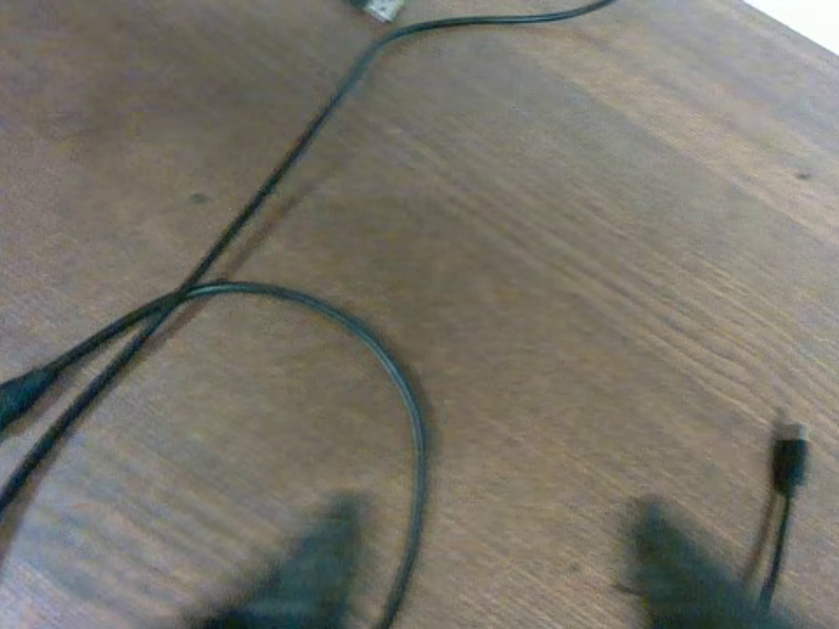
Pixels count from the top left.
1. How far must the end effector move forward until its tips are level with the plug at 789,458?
98 mm
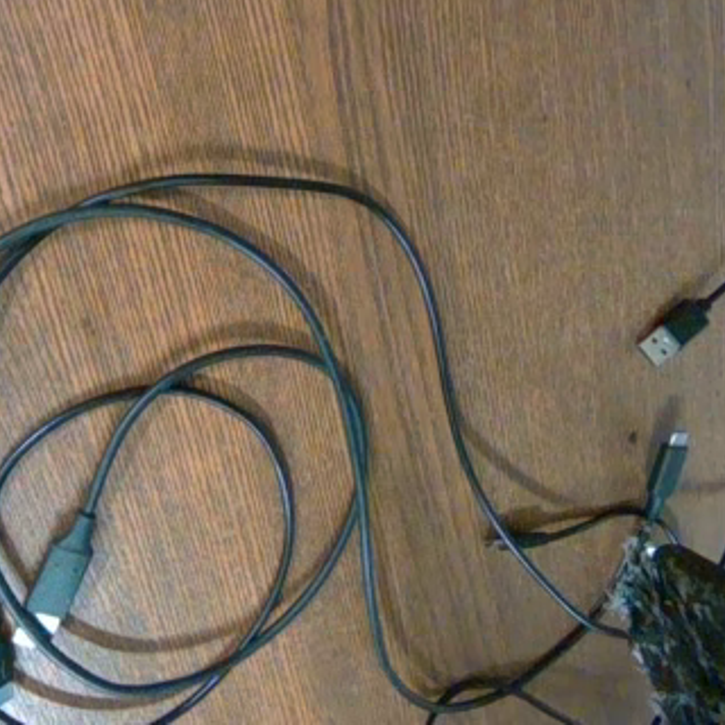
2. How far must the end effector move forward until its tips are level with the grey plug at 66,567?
108 mm
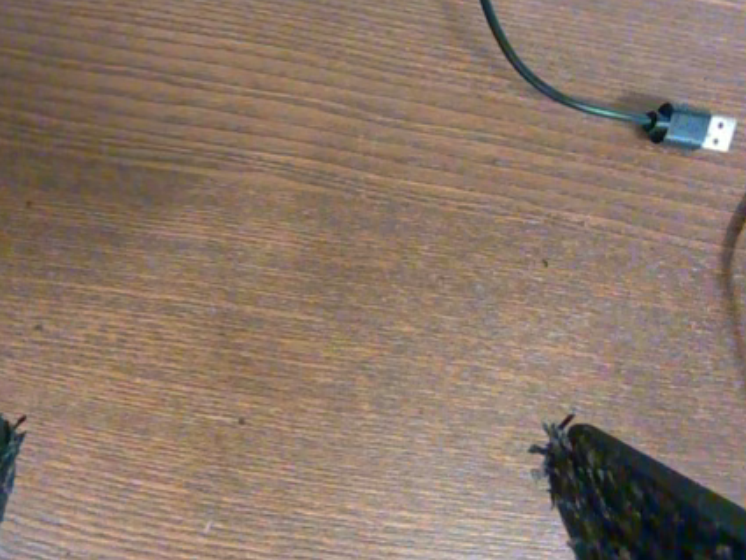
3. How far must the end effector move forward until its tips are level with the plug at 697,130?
136 mm
